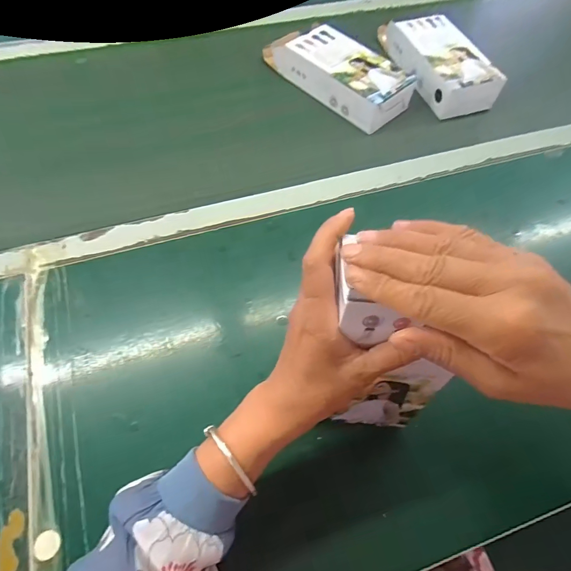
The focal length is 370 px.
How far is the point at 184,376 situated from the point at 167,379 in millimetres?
18

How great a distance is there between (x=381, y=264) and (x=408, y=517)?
41.3cm

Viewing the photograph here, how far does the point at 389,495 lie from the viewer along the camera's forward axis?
47.6cm

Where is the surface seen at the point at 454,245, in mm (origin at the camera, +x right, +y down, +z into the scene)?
(88, -21, 193)

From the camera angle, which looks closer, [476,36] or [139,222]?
[139,222]

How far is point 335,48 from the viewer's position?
584 mm

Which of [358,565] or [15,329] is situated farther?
[358,565]

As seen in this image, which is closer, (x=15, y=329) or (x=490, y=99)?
(x=15, y=329)

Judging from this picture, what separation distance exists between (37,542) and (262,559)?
25.3 centimetres

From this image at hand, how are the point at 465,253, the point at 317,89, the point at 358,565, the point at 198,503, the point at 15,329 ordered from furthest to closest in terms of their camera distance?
the point at 317,89 > the point at 358,565 > the point at 15,329 > the point at 198,503 > the point at 465,253

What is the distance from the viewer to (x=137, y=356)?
0.388 m

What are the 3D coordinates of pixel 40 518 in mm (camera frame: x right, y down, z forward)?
(-211, 201, 319)

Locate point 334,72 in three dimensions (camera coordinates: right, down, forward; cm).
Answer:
(7.4, -32.0, 55.5)

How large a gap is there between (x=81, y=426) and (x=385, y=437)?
36.7cm

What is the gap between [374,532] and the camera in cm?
46.6

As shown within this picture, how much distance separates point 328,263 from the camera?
22.7cm

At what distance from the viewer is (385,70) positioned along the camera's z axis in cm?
56.3

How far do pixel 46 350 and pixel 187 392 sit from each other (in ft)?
0.515

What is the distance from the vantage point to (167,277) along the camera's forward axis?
0.430 metres

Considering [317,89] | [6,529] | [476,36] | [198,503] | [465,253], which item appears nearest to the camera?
[465,253]

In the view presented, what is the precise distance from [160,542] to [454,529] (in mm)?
370

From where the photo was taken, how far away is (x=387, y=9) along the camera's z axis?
0.758 meters

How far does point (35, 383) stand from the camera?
0.368m
